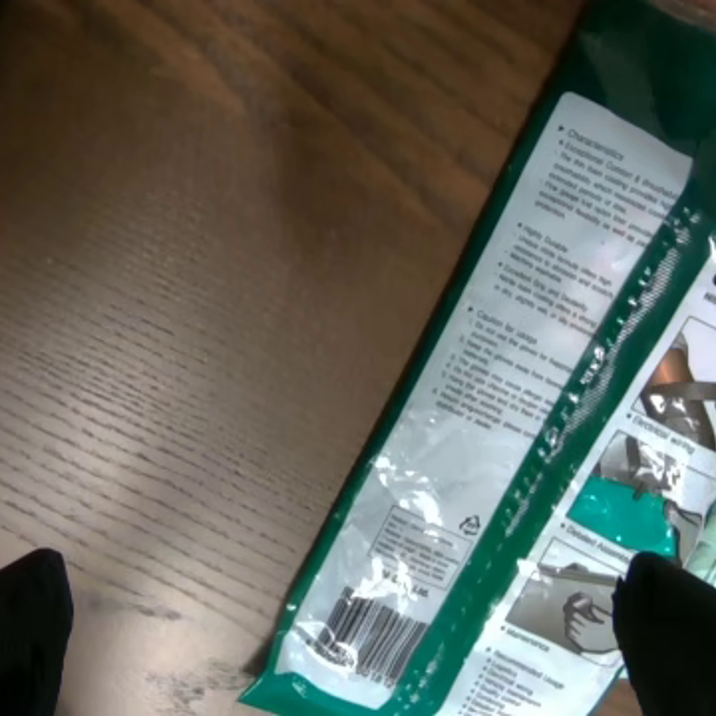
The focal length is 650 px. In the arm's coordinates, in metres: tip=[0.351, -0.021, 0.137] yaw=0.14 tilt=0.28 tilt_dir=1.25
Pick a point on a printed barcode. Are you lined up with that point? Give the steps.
Printed barcode: at (370, 637)
Where the gripper would land: (286, 370)
Offset right in the image ≈ 0.031 m
Offset up in the image ≈ -0.104 m
Image right, in the arm's axes = (cos(yaw), sin(yaw)) = (cos(0.14), sin(0.14)) = (0.990, 0.140)
Image up, in the arm's axes = (-sin(yaw), cos(yaw)) = (-0.140, 0.990)
Move = offset right × image right + offset up × image up = 0.031 × (0.990, 0.140) + (-0.104) × (-0.140, 0.990) = (0.045, -0.099) m
Target = tip + move = (0.351, -0.021) + (0.045, -0.099) = (0.396, -0.120) m
Length of the move = √(0.045² + (-0.099)²) = 0.109 m
Lined up (within 0.02 m)? 0.109 ≥ 0.02, so no
